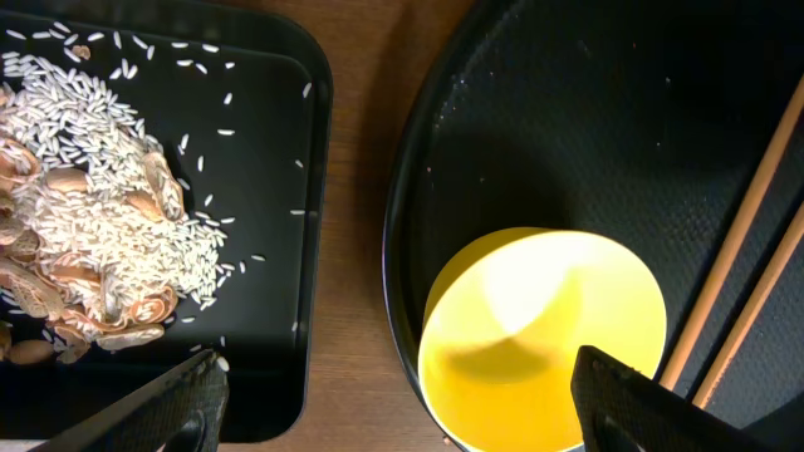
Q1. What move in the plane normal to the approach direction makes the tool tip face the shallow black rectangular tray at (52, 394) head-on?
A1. left by 0.170 meters, down by 0.088 meters

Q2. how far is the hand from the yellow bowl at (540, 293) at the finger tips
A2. 0.154 meters

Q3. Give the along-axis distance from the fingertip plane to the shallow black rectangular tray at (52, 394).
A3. 0.070 meters

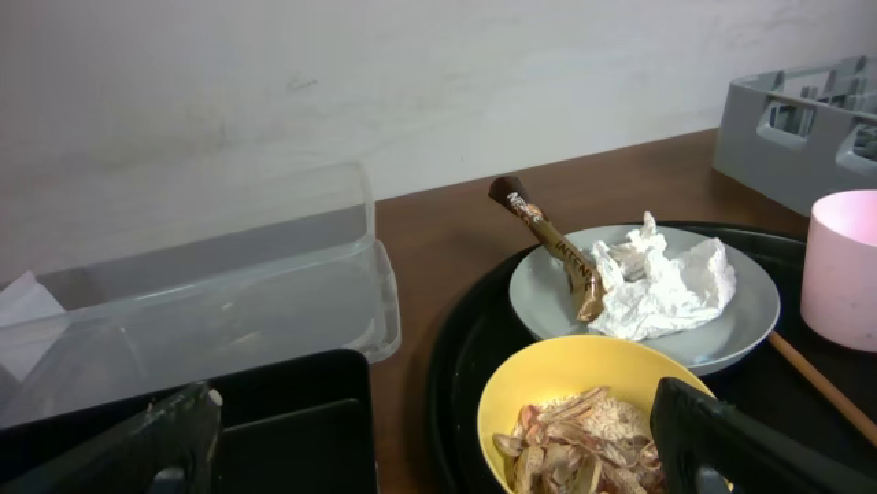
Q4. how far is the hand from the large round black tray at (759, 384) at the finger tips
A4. 0.280 meters

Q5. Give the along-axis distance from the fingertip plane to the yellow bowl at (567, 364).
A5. 0.143 meters

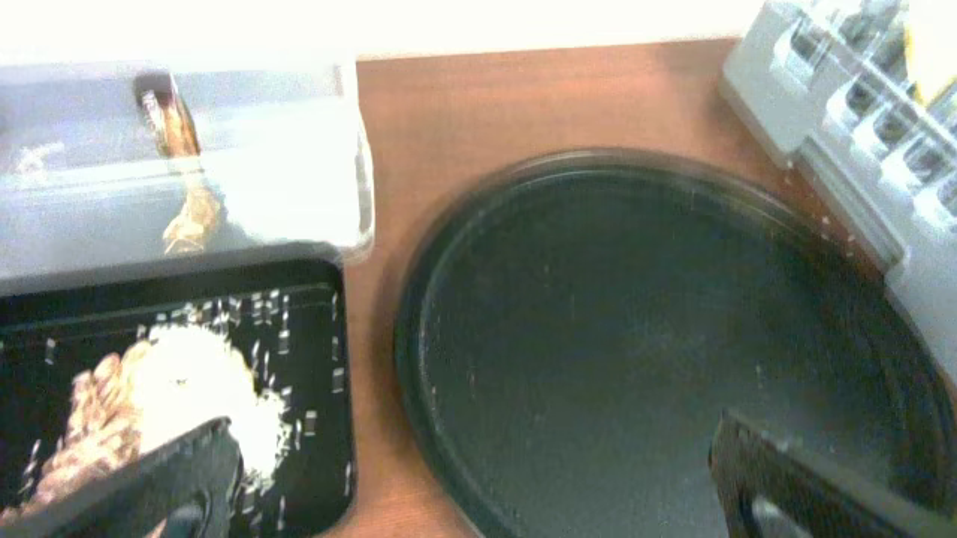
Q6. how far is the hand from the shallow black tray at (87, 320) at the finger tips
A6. 0.360 meters

